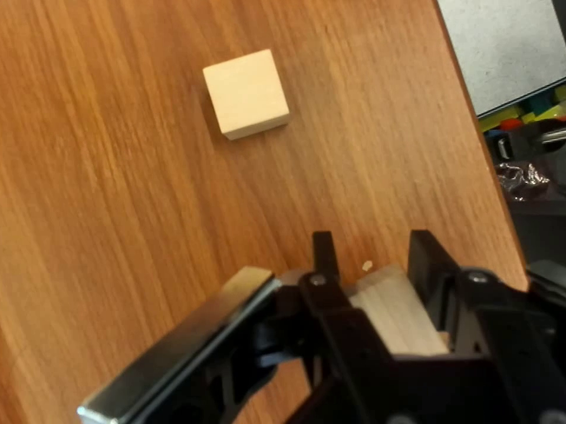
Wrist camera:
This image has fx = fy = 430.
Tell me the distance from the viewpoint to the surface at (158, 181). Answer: Around 226 millimeters.
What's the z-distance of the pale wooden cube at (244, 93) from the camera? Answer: Around 190 millimeters.
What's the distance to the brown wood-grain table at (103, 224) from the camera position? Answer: Around 227 millimeters.
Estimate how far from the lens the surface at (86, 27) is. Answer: Around 226 millimeters.
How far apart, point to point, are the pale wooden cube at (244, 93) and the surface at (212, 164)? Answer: Around 48 millimeters.
